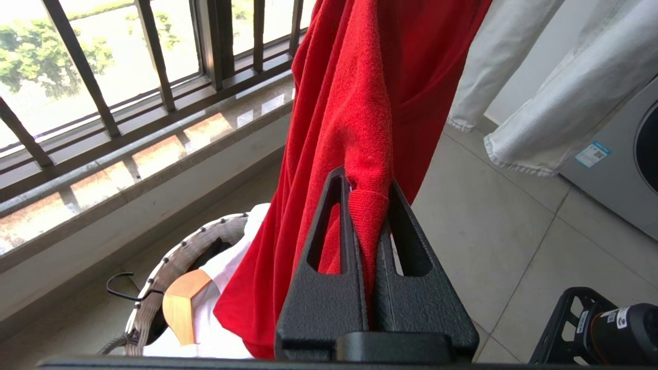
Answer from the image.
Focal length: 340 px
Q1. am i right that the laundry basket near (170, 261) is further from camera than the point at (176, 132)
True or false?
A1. False

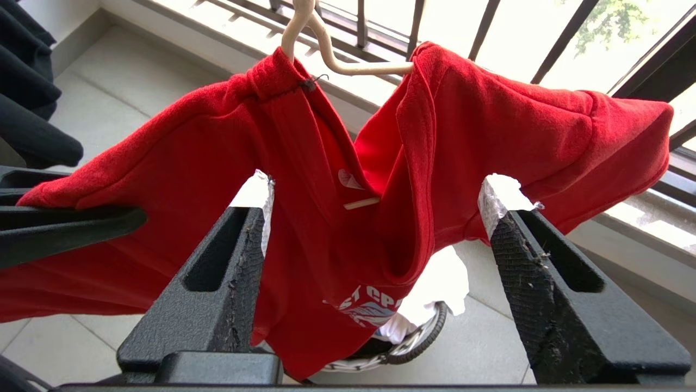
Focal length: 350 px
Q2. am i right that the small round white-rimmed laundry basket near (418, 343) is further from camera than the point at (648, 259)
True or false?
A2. False

